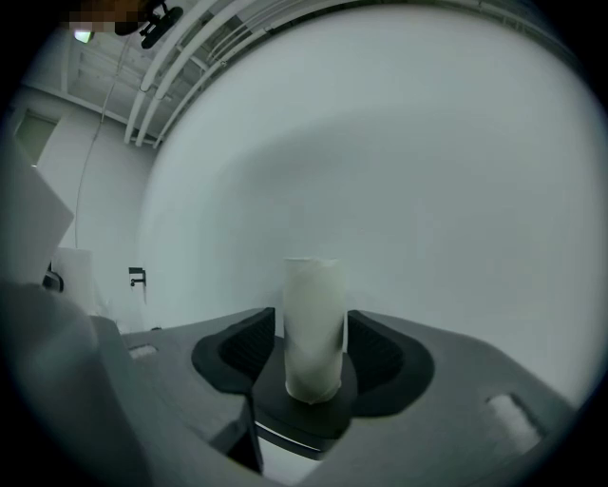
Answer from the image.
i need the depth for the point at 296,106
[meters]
0.183
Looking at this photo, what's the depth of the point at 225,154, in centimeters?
25.2
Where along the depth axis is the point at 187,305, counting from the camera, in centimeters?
26.7
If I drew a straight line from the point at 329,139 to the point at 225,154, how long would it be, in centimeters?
22.7
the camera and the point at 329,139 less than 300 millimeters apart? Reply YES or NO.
YES
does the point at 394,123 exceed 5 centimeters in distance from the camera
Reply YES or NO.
YES
